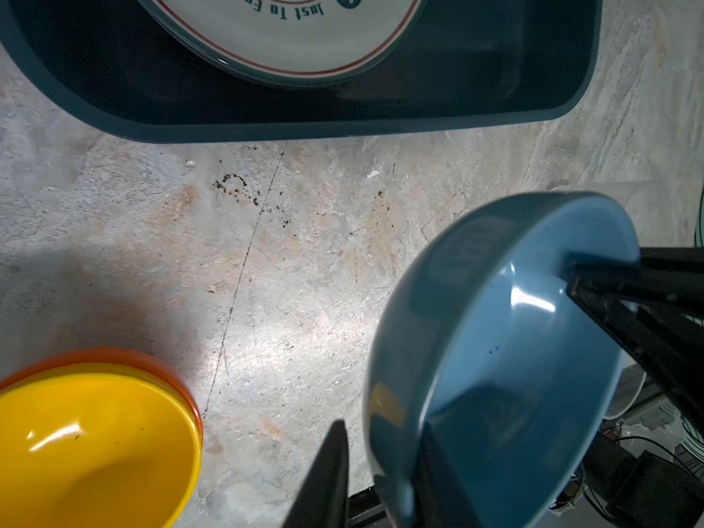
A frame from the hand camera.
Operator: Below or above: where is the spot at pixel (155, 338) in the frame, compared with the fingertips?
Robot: above
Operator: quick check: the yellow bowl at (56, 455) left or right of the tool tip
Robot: left
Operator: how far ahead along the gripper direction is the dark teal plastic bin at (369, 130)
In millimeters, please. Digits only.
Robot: 142
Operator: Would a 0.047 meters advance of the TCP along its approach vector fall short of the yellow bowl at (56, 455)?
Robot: yep
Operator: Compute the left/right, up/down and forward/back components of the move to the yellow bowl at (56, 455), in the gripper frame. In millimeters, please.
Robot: left by 187; down by 110; forward by 70
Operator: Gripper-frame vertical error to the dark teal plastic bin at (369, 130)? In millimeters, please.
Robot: up by 52
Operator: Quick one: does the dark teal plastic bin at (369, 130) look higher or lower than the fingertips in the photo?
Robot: higher
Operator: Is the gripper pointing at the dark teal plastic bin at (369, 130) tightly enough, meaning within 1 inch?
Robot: nope
